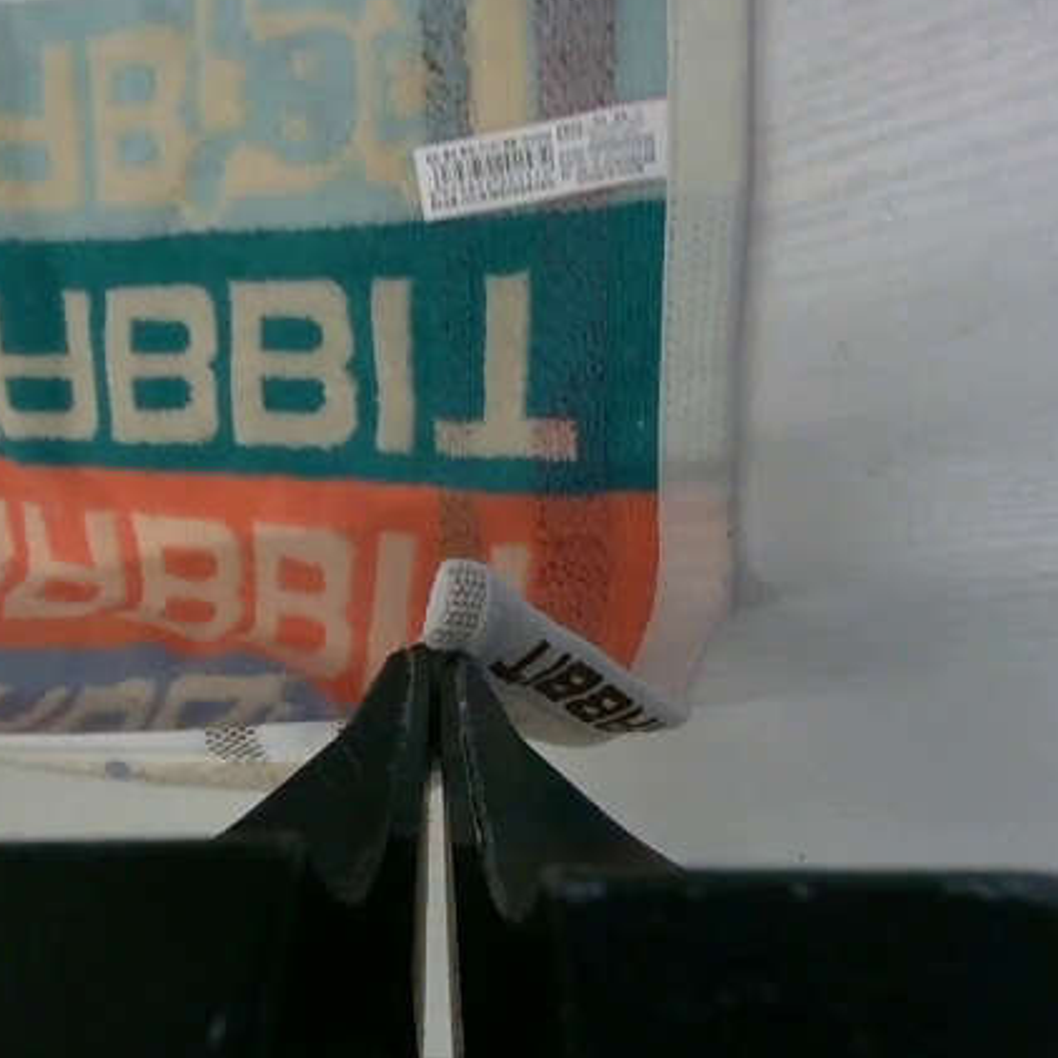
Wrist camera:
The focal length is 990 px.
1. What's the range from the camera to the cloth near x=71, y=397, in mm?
That's 261 millimeters.
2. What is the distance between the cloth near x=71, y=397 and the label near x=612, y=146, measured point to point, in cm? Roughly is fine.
I'd say 15 centimeters.
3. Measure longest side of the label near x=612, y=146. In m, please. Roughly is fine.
About 0.05 meters.
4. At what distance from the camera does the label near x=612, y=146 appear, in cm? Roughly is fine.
It's about 20 centimeters away.
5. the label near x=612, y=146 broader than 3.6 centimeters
no
